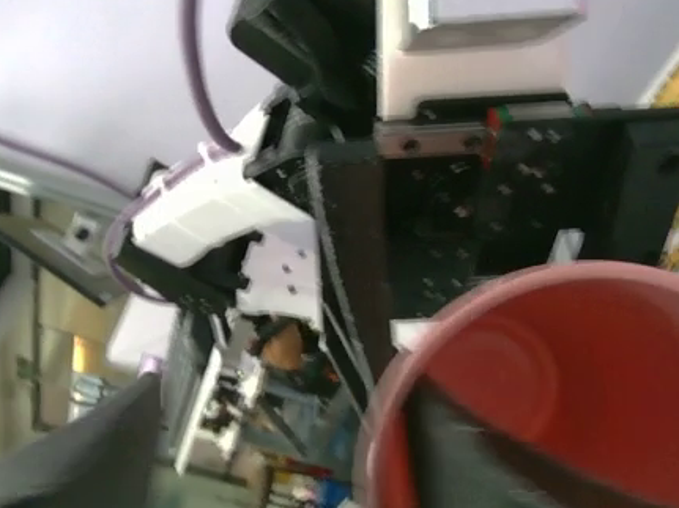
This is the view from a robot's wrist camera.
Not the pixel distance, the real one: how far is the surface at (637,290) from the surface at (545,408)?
Looks like 6.2 cm.

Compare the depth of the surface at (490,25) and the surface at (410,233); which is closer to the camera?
The surface at (490,25) is nearer the lens.

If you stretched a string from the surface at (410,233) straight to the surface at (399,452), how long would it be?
11.3 cm or so.

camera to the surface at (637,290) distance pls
Roughly 11.9 cm.

